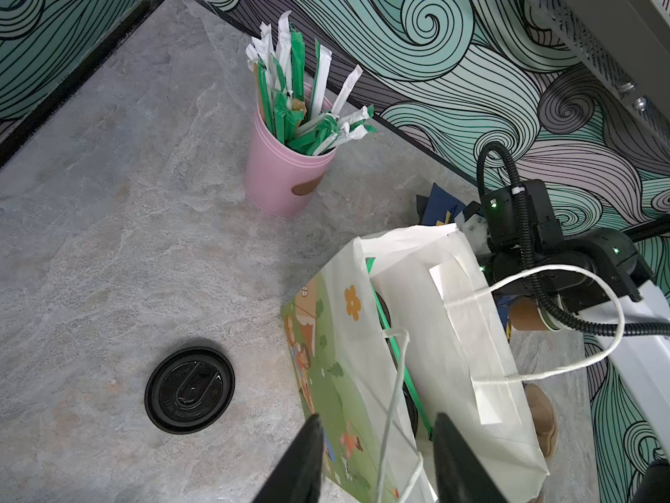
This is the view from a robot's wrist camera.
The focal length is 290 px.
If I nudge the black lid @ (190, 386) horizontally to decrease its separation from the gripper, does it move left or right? right
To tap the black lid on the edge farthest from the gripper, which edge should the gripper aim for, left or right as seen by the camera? left
